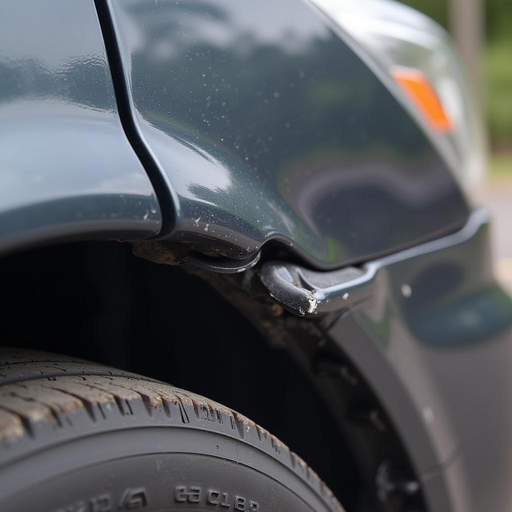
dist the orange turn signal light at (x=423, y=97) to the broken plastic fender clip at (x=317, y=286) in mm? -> 292 mm
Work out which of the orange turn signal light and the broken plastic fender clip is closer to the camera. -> the broken plastic fender clip
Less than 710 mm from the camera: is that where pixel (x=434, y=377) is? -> no
